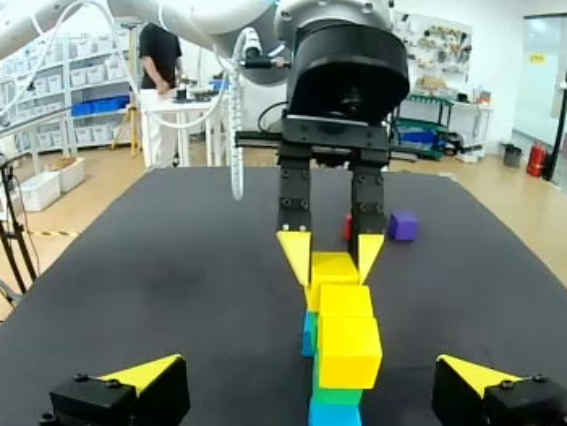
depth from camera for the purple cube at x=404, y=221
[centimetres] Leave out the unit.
45.1
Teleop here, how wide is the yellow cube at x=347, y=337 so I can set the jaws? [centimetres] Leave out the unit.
3.2
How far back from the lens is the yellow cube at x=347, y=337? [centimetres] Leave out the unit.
17.5
